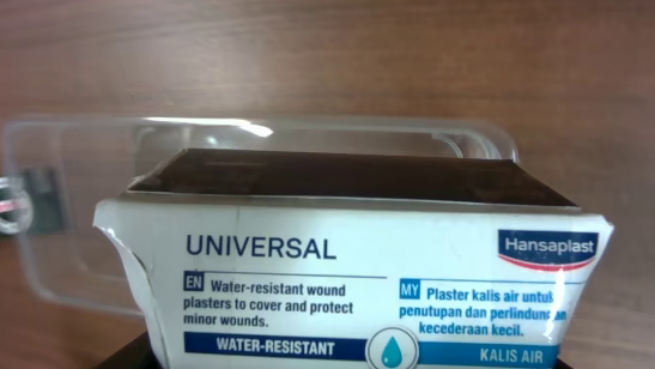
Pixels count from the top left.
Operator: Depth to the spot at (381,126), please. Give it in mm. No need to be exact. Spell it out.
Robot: Two hundred eighty-six millimetres.
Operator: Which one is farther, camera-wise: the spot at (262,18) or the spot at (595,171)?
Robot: The spot at (262,18).
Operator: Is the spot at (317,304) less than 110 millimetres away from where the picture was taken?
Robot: Yes.
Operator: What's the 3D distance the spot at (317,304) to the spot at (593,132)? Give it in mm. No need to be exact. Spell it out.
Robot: Two hundred sixty-two millimetres.
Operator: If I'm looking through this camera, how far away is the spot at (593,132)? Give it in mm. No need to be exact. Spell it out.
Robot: Two hundred forty-seven millimetres.
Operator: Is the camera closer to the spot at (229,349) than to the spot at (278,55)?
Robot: Yes.
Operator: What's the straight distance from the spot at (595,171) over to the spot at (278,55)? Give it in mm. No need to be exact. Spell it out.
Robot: Two hundred thirty-nine millimetres.
